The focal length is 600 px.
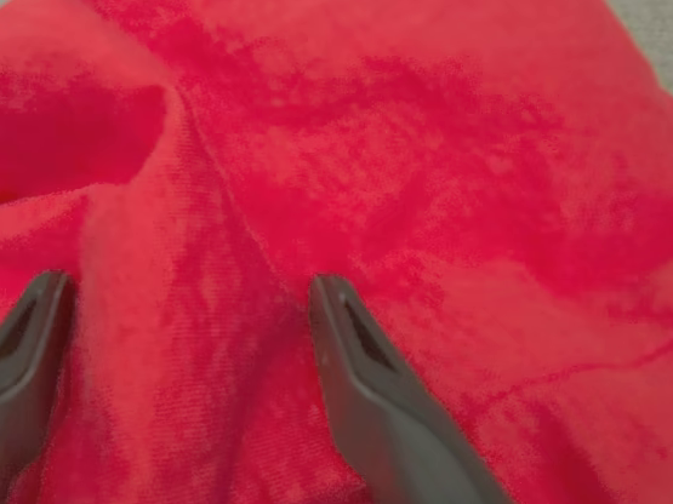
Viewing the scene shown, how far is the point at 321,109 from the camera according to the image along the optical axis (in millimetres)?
121

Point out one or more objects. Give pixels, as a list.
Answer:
- red garment (366,159)

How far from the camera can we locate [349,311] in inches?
3.86

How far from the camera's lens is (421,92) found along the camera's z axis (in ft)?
0.396

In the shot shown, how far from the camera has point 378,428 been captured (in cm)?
8.2
